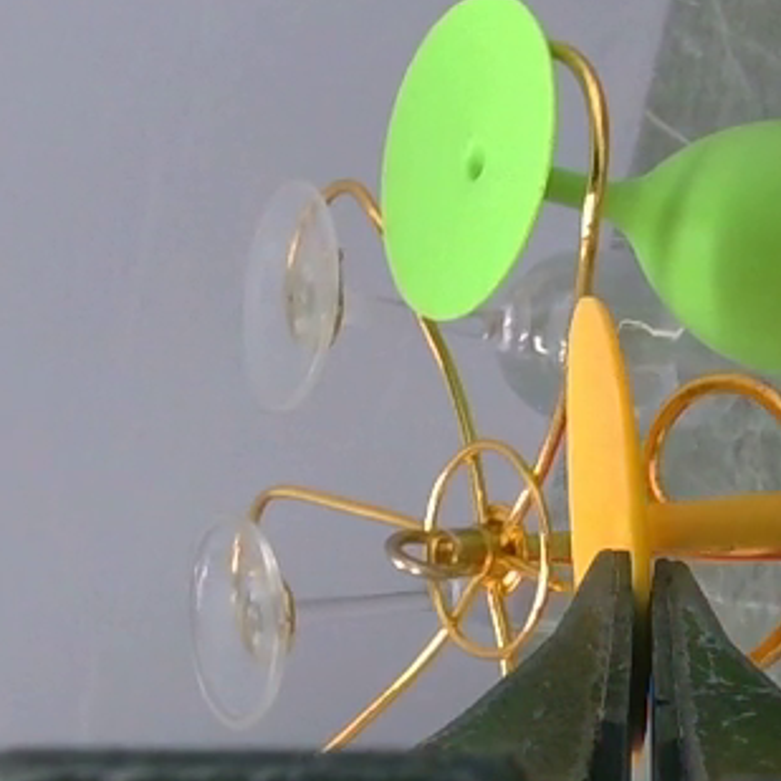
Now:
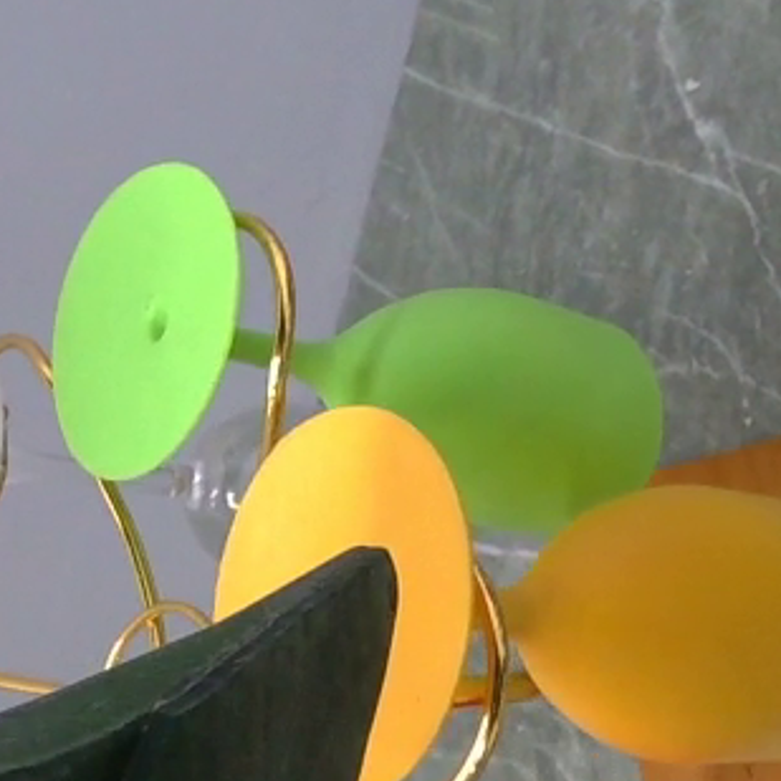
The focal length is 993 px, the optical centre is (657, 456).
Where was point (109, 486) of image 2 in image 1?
[432, 327]
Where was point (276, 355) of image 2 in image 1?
[591, 192]
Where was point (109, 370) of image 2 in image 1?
[432, 211]
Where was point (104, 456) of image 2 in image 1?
[428, 296]
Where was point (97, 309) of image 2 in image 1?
[419, 151]
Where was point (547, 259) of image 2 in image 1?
out of view
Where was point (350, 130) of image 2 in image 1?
out of view
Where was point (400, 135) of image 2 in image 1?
out of view
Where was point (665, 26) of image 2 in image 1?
out of view
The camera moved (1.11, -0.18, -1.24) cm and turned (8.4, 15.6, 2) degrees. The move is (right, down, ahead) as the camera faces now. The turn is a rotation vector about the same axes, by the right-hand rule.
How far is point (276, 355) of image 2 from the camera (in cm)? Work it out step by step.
Match in image 1: (591, 192)
Lens distortion: small
With the camera's turn undone = (591, 192) rotated by (-8.4, -15.6, -2) degrees = (306, 341)
Parallax in x = 306 - 276 = 30 px
Pixels from centre = 306 - 657 = -351 px
Depth = (focal length * move right - pixels from centre * move ahead) / parallax = (993 * 1.11 - (-351) * (-1.24)) / 30 = (1102.23 - 435.24) / 30 = 666.99 / 30 = 22.2 cm
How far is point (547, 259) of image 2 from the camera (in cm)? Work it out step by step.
Match in image 1: out of view, so can't triangulate
Depth ≈ 62.2 cm
